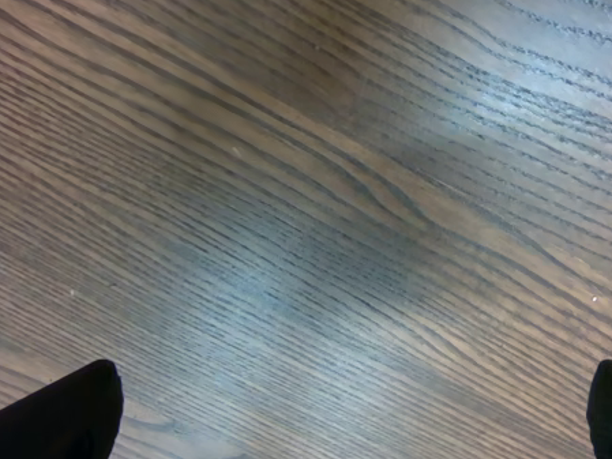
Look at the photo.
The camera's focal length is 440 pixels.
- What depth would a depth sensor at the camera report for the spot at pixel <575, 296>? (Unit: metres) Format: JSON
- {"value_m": 0.16}
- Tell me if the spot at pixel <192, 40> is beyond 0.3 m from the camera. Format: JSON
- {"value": false}
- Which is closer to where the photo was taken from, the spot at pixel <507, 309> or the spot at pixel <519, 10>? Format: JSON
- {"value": "spot at pixel <519, 10>"}
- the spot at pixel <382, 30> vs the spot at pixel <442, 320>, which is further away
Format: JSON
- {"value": "spot at pixel <442, 320>"}
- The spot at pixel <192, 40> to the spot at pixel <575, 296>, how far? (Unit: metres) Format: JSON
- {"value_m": 0.17}
